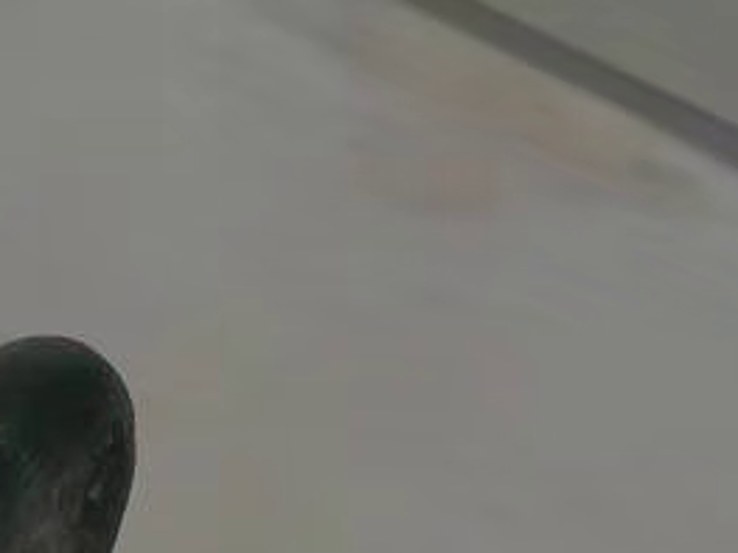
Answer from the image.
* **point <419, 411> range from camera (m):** 0.33
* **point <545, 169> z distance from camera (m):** 0.30
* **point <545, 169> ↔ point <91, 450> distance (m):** 0.22
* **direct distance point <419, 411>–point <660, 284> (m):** 0.08
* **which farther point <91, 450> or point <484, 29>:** point <484, 29>
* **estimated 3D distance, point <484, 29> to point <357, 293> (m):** 0.08
